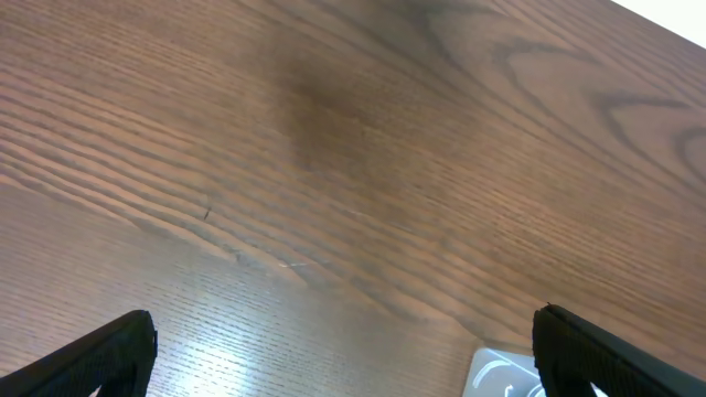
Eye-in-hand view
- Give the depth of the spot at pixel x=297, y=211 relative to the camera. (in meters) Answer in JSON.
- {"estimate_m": 0.29}
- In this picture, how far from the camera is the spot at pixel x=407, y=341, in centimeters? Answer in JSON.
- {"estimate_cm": 30}
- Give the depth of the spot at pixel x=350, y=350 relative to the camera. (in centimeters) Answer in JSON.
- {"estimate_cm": 29}
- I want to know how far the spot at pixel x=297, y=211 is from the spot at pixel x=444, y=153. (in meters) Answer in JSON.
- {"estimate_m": 0.14}
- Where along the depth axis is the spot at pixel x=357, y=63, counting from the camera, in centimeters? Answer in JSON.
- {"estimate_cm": 31}
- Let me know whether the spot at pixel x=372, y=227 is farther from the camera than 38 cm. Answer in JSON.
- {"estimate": false}
